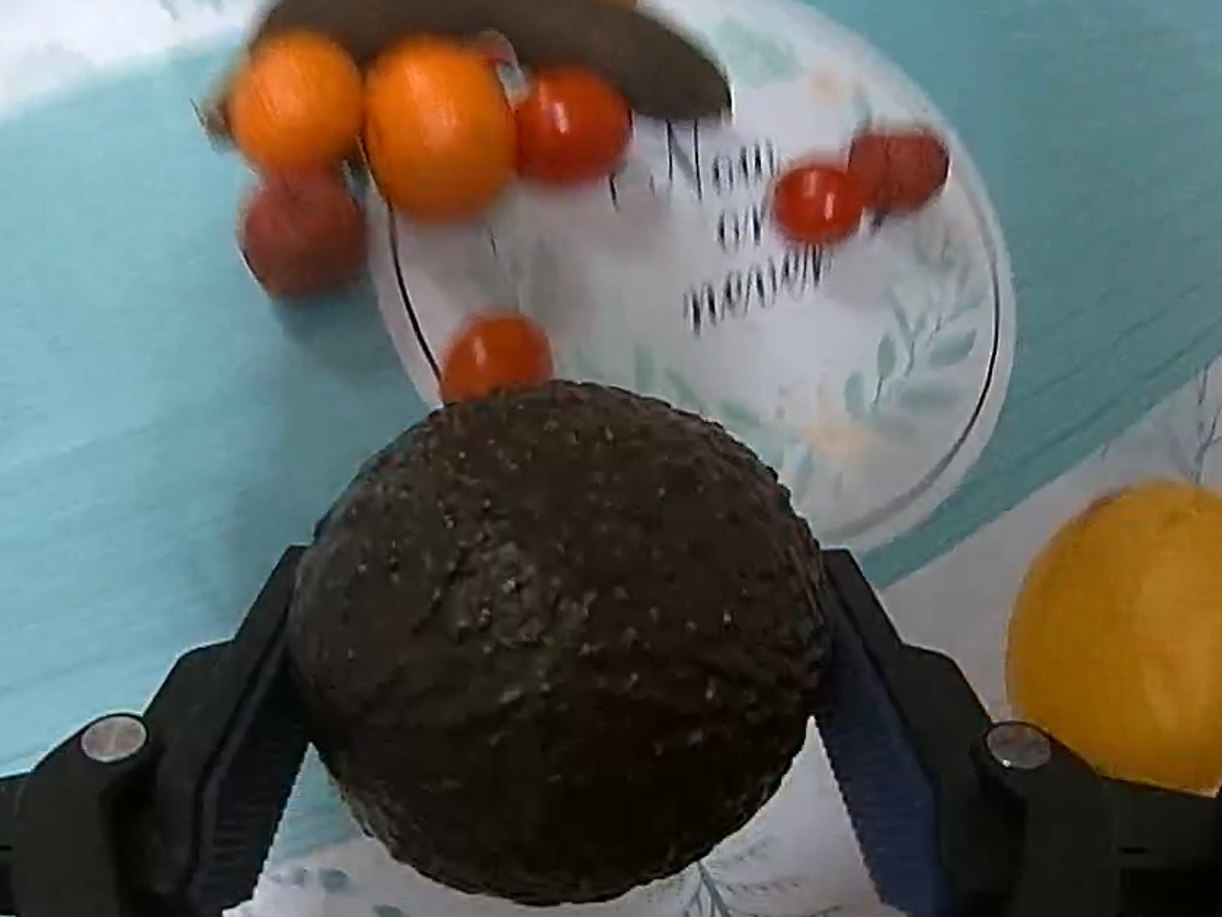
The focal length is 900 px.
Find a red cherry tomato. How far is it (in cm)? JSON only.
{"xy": [572, 118], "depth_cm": 23.5}
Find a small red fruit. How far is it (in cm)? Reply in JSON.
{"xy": [499, 355], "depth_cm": 20.8}
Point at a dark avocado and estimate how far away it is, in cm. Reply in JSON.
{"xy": [556, 617], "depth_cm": 7.9}
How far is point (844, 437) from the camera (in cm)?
23.9
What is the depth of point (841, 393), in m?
0.24
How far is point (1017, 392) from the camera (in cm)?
25.5
